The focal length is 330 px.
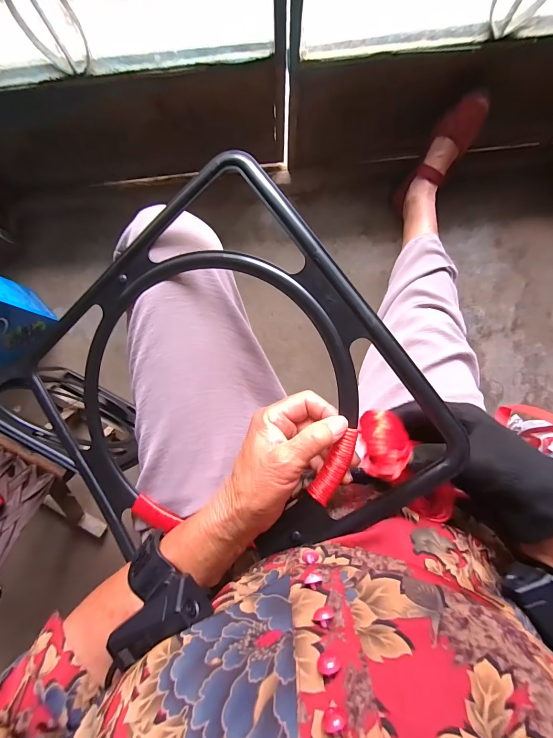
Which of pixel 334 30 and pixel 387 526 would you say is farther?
pixel 334 30

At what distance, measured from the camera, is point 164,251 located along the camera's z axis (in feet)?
1.037

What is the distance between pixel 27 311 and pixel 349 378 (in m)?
0.796

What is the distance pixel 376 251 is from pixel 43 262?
34.07 inches

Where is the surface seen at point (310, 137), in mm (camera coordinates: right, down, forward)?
(80, -547, 778)

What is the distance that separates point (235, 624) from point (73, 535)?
0.790 m

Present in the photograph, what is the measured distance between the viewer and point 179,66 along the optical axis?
57.3cm

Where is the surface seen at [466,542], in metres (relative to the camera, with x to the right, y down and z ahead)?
(0.157, 0.144, 0.273)

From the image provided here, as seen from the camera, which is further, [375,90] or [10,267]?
[10,267]

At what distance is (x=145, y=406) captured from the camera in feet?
1.039

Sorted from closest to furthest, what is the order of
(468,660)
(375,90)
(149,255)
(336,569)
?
(468,660) → (336,569) → (149,255) → (375,90)

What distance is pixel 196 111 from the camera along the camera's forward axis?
0.709m

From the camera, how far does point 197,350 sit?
1.024 ft

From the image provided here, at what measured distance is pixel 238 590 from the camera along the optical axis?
0.774 ft

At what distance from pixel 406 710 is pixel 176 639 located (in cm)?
12.7

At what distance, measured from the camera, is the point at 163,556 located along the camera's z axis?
25.3 centimetres

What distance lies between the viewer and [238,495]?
252 mm

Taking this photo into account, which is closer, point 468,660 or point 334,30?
point 468,660

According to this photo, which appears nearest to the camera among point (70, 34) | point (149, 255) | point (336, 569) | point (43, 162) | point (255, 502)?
point (336, 569)

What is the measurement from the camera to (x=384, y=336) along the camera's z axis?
0.836ft

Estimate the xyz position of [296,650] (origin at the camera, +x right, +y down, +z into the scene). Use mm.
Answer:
(11, 150, 176)

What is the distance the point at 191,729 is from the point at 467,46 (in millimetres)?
922

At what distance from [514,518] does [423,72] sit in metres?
0.864
